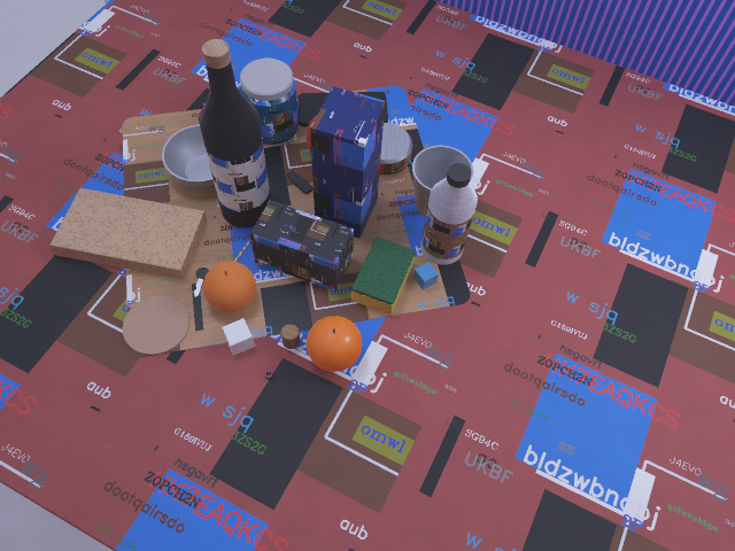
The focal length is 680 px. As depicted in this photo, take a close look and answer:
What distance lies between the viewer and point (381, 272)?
0.936 metres

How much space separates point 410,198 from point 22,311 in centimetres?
57.6

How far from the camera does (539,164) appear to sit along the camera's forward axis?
109.4cm

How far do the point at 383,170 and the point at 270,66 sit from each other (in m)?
0.232

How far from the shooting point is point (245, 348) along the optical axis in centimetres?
90.1

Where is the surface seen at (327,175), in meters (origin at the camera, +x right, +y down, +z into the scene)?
(-0.053, -0.134, 0.906)

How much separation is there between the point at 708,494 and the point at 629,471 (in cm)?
9.5

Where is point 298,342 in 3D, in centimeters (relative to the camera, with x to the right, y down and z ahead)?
(-9.3, 9.0, 90.6)

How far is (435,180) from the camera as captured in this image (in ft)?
3.423

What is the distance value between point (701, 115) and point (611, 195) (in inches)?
10.23

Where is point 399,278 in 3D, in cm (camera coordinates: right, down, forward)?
(4.3, 0.4, 93.2)

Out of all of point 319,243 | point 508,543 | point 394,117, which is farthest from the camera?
point 394,117

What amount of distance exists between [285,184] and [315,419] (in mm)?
382

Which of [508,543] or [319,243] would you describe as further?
[319,243]

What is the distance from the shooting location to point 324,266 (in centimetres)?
91.2

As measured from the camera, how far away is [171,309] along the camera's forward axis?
0.930 meters

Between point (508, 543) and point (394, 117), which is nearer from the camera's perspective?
point (508, 543)

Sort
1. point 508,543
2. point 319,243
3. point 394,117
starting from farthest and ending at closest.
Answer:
point 394,117
point 319,243
point 508,543

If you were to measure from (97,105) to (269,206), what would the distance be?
409mm

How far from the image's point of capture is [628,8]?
3.709 ft

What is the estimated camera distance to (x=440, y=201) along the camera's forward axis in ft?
2.902

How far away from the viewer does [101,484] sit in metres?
0.811
